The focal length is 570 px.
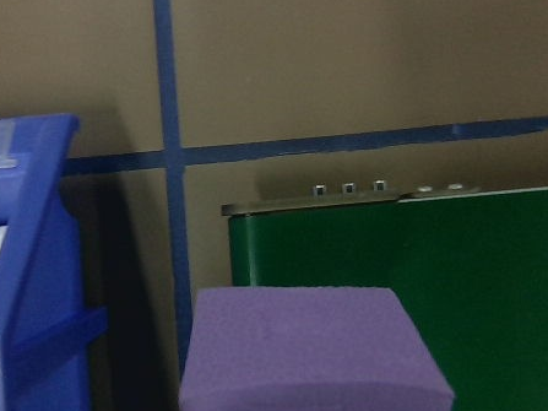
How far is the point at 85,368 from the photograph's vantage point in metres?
0.295

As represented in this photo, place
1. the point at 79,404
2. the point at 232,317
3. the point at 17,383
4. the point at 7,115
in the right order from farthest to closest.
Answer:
the point at 7,115 → the point at 79,404 → the point at 17,383 → the point at 232,317

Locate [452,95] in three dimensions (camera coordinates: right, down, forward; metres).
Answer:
(0.103, -0.064, 0.332)

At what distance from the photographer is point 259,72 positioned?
1.081ft

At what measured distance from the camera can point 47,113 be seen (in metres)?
0.326

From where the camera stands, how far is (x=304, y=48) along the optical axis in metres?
0.331

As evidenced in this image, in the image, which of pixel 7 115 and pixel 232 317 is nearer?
pixel 232 317

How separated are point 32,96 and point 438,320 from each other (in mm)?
252

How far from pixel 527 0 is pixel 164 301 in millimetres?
272

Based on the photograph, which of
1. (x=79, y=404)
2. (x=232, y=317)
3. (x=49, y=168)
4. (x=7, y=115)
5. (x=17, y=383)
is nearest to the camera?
(x=232, y=317)

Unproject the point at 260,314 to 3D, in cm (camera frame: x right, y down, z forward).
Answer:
(-0.3, 2.8, 14.5)

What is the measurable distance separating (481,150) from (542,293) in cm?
10.2

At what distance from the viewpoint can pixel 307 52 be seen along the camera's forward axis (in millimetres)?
331

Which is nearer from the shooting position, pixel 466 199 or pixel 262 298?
pixel 262 298

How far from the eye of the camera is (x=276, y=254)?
0.844 feet

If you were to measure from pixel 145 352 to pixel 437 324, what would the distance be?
0.540 feet

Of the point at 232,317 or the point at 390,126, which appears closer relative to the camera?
the point at 232,317

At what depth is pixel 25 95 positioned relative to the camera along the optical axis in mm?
326

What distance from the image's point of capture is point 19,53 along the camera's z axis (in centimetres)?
32.7

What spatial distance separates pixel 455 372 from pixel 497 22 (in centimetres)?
20.2

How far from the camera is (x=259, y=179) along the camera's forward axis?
1.075 feet

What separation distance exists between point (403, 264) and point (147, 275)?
14.8cm

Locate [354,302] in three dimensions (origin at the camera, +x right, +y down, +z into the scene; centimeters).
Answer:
(2.2, 2.6, 15.2)
